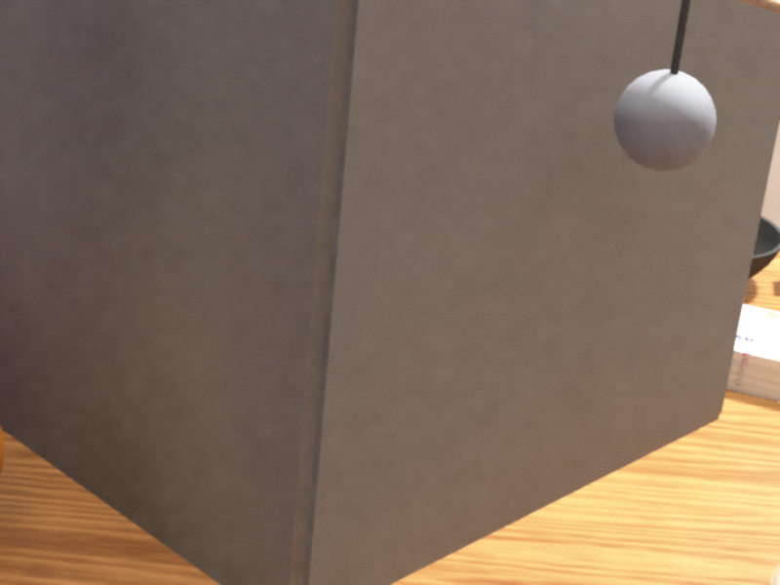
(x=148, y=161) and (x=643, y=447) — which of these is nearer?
(x=148, y=161)

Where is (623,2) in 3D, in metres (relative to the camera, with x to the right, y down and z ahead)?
(0.105, -0.131, 0.735)

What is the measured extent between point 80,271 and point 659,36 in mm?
294

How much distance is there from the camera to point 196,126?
2.251 feet

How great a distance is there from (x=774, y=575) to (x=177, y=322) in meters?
0.308

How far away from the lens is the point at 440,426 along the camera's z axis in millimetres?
749

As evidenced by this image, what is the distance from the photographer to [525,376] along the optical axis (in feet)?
2.578

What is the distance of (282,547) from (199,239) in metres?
0.139

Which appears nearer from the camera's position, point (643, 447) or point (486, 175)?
point (486, 175)

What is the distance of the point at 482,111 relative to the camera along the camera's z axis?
27.16 inches

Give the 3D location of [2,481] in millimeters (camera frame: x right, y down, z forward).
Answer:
(-194, 94, 817)

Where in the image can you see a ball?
(665, 120)

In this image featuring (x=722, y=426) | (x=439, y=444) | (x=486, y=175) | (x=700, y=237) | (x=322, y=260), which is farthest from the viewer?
(x=722, y=426)

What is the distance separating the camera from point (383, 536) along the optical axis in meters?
0.748

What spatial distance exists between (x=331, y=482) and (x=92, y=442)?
15.6 cm

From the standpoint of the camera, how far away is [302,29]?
24.64 inches

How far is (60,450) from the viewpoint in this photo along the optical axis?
826mm

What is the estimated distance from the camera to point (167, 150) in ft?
2.311
